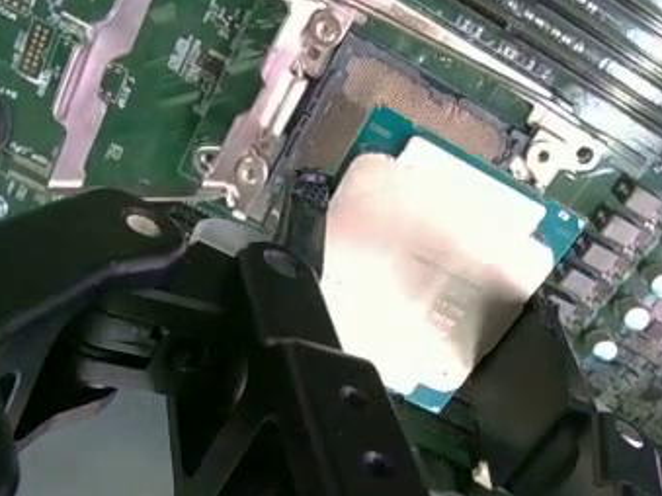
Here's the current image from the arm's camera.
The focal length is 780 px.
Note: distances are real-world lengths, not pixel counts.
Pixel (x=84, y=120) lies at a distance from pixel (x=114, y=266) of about 3.5 in.
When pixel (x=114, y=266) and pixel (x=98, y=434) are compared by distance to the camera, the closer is pixel (x=114, y=266).
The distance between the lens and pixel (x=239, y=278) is 4.2 in.
